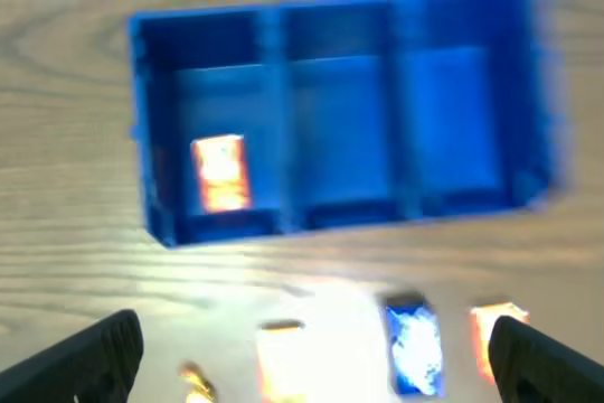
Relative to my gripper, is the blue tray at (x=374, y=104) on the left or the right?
right
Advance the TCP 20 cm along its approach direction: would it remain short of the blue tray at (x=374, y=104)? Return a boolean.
True
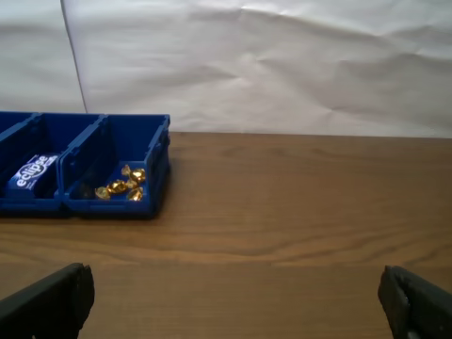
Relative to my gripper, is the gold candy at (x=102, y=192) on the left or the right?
left
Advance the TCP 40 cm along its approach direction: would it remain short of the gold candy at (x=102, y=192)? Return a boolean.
False
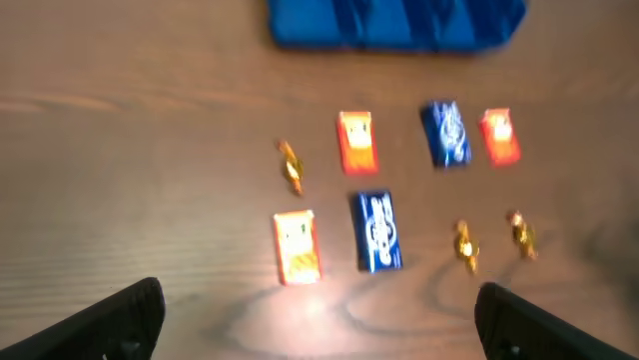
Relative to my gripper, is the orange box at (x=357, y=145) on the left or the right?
right
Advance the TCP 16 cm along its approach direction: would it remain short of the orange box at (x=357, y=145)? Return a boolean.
True
